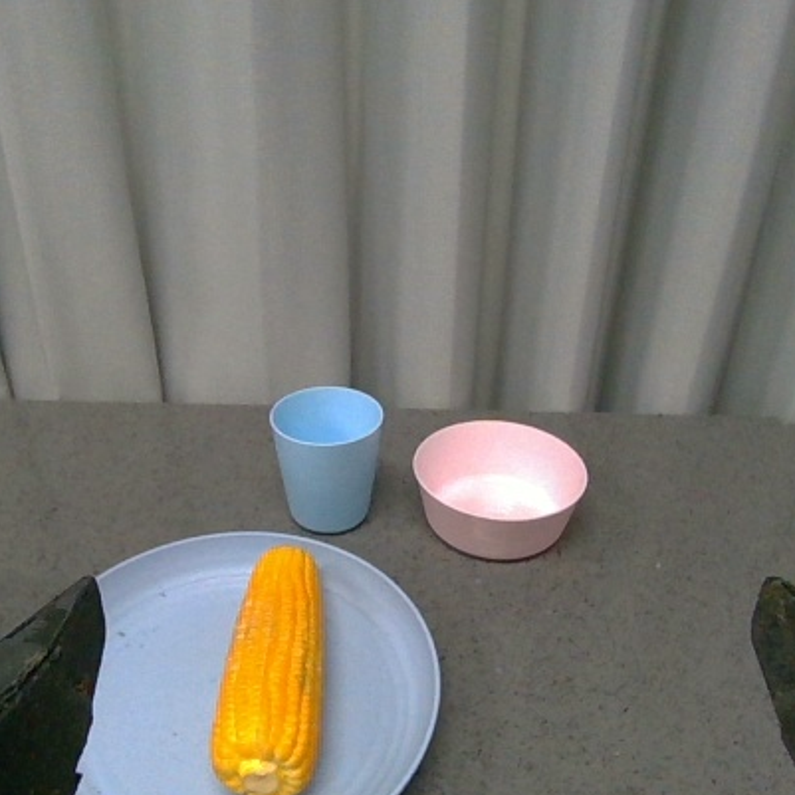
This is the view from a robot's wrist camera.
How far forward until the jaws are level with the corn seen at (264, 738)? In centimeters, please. It's 16.0 cm.
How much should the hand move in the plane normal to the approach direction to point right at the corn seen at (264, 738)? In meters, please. Go 0.046 m to the left and 0.233 m down.
